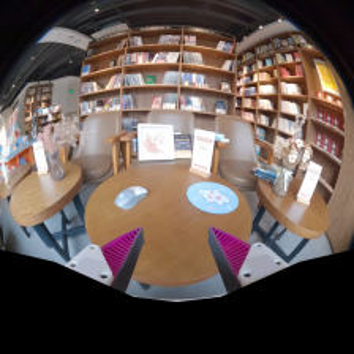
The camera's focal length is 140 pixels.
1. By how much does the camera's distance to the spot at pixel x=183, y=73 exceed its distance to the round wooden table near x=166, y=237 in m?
The extra depth of the spot at pixel x=183, y=73 over the round wooden table near x=166, y=237 is 1.26 metres.
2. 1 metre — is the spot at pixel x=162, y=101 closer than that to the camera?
No.
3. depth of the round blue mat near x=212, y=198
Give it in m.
The round blue mat near x=212, y=198 is at a depth of 0.50 metres.
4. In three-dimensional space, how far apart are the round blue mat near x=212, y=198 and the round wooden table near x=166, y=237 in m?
The direct distance between the round blue mat near x=212, y=198 and the round wooden table near x=166, y=237 works out to 0.24 metres.
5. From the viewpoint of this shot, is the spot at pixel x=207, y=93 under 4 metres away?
Yes.
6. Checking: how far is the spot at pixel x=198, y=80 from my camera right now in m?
From the viewpoint of this photo, the spot at pixel x=198, y=80 is 1.64 metres away.
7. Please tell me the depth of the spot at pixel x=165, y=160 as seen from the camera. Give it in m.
From the look of it, the spot at pixel x=165, y=160 is 1.05 metres from the camera.
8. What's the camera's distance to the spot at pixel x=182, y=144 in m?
From the viewpoint of this photo, the spot at pixel x=182, y=144 is 1.13 metres away.
